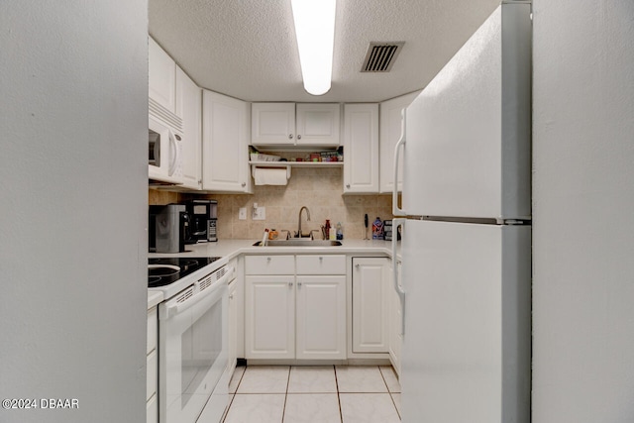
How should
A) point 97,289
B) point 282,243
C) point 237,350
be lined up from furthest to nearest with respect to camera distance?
point 282,243 → point 237,350 → point 97,289

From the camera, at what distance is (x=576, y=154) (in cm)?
47

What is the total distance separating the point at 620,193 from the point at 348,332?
2.16 metres

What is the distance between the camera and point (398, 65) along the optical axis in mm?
2010

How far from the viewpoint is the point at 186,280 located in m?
1.23

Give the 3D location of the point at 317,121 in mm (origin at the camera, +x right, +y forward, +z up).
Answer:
(4, 2654, 805)

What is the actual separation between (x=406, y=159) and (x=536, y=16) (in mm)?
725

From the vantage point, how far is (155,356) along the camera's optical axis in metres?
1.03

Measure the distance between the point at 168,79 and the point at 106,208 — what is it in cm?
171

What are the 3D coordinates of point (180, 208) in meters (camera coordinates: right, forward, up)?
(-0.90, 1.95, 0.02)

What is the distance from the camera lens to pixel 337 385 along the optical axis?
81.4 inches

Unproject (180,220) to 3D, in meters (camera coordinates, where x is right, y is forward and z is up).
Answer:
(-0.91, 1.98, -0.06)

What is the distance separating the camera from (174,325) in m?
1.11

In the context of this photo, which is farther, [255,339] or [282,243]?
[282,243]

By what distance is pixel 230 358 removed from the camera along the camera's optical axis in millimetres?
2025

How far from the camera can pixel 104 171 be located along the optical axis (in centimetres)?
48

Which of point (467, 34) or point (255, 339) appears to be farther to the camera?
point (255, 339)

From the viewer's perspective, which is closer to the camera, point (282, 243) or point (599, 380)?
point (599, 380)

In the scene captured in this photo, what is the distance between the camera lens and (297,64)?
2.01 meters

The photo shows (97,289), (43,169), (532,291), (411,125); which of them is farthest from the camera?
(411,125)

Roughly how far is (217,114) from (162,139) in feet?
3.18

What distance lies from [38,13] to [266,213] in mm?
2614

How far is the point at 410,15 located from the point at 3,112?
1.69 meters
